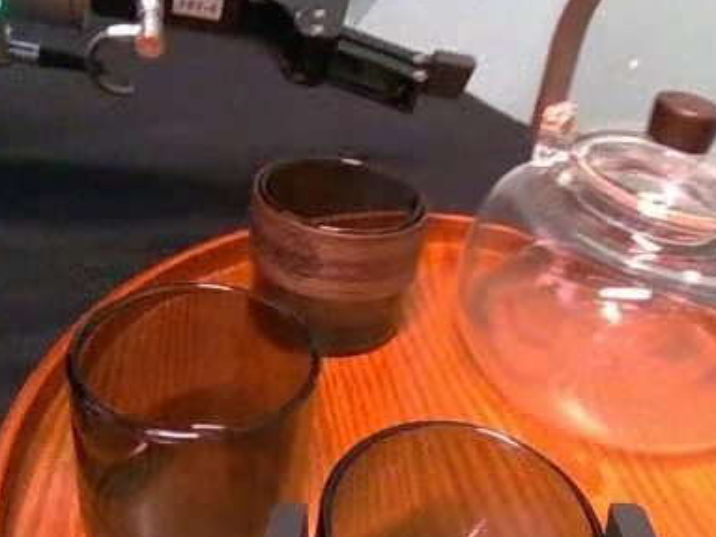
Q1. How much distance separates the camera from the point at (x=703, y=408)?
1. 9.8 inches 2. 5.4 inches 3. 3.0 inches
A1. 1.

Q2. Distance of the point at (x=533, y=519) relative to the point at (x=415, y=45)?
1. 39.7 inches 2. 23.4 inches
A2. 2.

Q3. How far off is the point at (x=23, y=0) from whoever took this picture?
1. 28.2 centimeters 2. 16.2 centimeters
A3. 1.

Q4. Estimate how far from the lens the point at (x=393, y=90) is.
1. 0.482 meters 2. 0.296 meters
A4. 2.

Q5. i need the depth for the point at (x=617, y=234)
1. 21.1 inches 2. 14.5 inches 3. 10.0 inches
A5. 3.

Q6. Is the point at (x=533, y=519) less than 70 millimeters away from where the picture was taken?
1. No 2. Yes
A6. 1.

